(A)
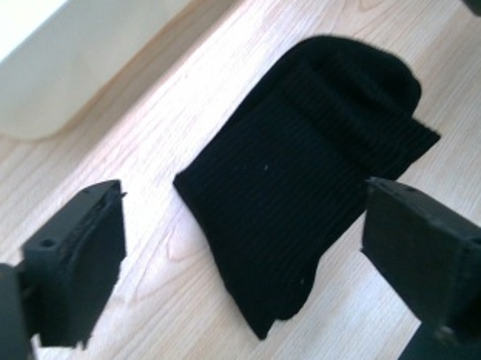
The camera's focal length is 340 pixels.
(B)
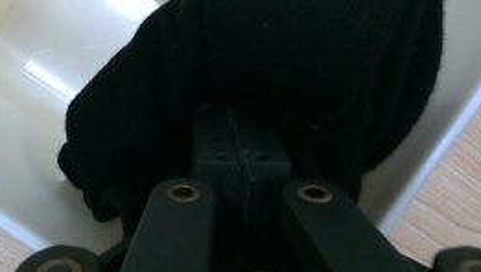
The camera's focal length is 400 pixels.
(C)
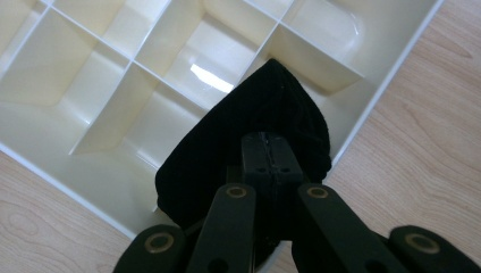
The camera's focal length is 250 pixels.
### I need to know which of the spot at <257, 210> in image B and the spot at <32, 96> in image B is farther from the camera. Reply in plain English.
That's the spot at <32, 96> in image B.

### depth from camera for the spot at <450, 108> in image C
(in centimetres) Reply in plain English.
That's 18 cm.

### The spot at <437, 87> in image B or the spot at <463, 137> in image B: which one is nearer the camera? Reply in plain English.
The spot at <437, 87> in image B is nearer.

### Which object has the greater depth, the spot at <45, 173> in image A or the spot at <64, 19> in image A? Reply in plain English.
The spot at <45, 173> in image A is further.

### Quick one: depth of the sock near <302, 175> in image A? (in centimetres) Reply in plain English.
Roughly 19 cm.

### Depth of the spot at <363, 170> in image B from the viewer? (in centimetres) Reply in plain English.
8 cm from the camera.

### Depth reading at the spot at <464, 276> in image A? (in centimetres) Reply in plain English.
It's about 7 cm away.

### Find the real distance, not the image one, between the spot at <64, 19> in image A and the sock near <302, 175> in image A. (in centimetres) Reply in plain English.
My estimate is 14 cm.

